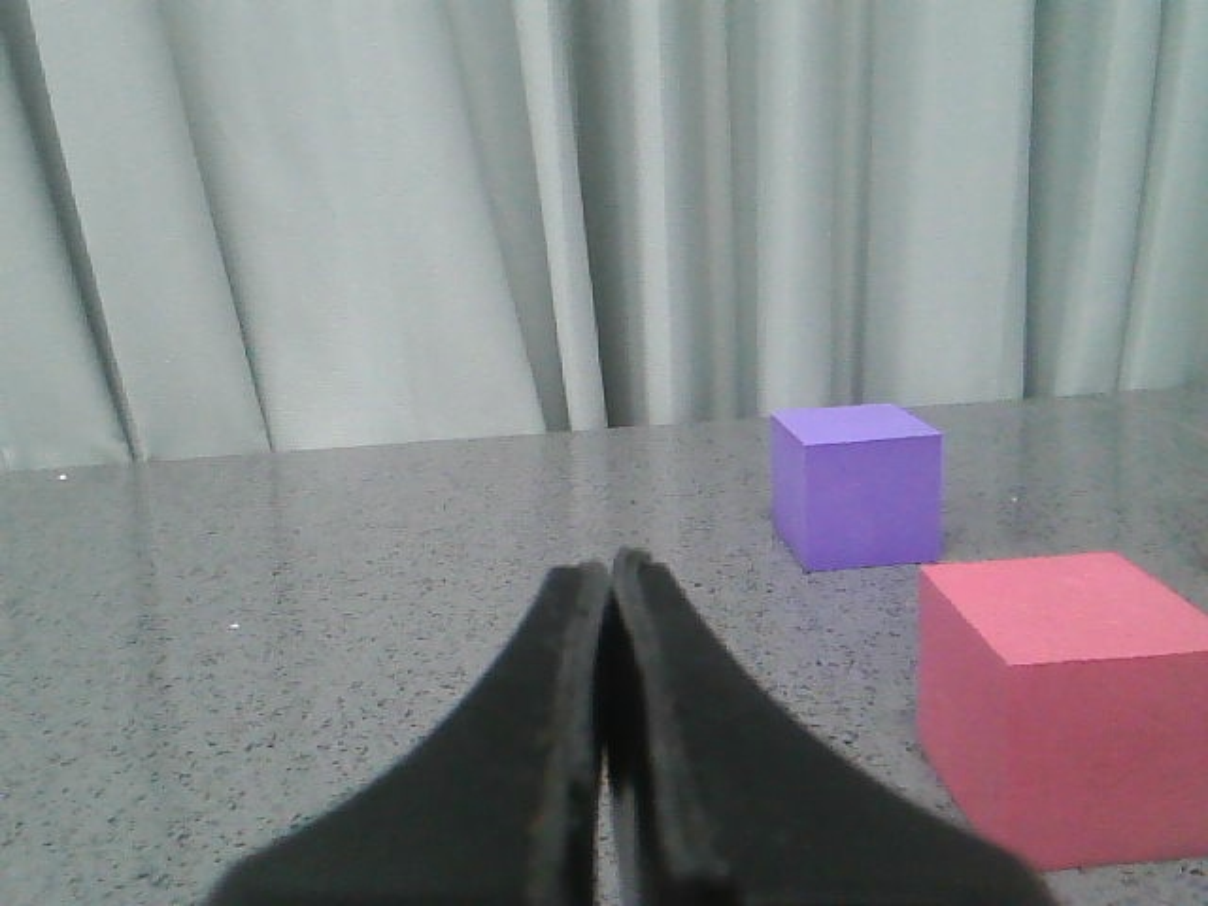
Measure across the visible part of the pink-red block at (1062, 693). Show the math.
Physical size: about 8.3 cm
Edge pixels: (1062, 557), (1062, 867)
Size in pixels = 867 - 557 = 310 px
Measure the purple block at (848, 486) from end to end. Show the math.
Physical size: about 7.8 cm
Edge pixels: (773, 489), (941, 483)
Size in pixels = sqrt((941 - 773)^2 + (489 - 483)^2) = 168 px
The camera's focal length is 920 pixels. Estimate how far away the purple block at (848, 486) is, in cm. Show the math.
Depth = focal length * physical size / size in pixels = 920 * 7.8 / 168 = 42.7 cm
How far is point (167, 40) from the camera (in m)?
0.60
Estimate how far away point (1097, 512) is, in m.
0.46
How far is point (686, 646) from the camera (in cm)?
9.4
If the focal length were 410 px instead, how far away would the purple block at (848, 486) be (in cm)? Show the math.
Depth = focal length * physical size / size in pixels = 410 * 7.8 / 168 = 19.0 cm
